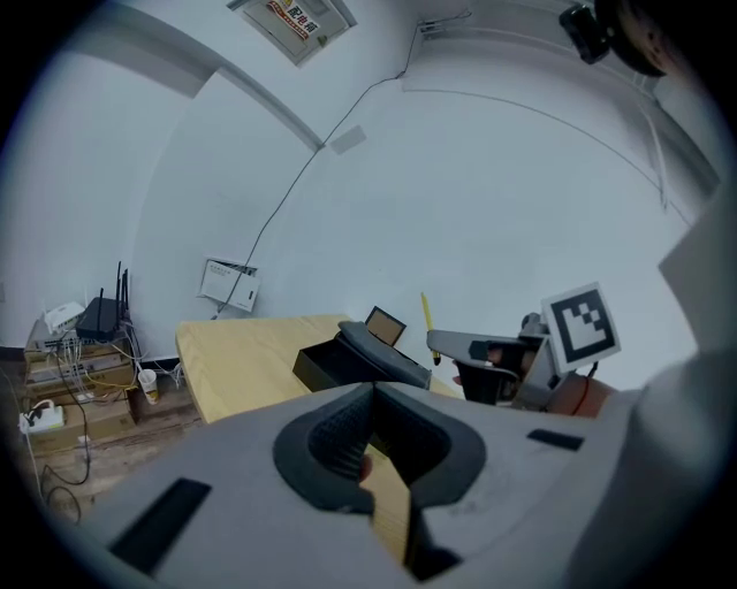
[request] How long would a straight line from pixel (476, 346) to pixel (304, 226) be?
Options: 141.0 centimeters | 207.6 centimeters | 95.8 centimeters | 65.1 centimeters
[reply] 95.8 centimeters
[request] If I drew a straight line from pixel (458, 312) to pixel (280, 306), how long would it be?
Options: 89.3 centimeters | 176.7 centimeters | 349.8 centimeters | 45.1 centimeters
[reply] 89.3 centimeters
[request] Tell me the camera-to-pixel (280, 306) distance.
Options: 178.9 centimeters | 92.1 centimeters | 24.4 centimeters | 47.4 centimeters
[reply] 92.1 centimeters
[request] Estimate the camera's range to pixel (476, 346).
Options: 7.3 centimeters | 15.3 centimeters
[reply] 15.3 centimeters
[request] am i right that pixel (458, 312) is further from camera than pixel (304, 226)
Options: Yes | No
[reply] No
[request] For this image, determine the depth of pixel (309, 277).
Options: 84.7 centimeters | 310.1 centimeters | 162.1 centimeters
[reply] 84.7 centimeters
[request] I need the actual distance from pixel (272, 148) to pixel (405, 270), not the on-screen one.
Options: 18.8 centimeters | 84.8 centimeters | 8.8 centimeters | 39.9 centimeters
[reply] 84.8 centimeters
